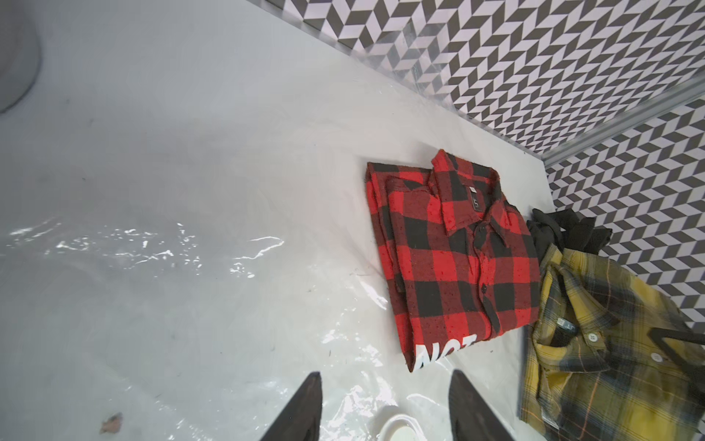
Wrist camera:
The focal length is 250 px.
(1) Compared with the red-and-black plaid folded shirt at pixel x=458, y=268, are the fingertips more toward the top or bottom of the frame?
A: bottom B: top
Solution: A
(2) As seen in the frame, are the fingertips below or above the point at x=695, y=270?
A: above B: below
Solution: B
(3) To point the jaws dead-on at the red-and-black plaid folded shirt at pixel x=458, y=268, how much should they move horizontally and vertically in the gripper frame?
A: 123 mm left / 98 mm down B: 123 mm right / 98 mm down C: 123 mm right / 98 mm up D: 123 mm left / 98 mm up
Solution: B
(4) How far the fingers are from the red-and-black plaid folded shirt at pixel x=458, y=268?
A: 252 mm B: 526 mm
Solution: A
